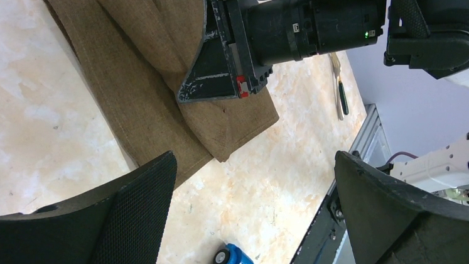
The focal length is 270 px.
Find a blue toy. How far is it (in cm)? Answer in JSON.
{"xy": [231, 254], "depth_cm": 36.0}
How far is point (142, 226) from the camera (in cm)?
10.5
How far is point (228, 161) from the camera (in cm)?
40.4
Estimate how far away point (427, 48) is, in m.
0.187
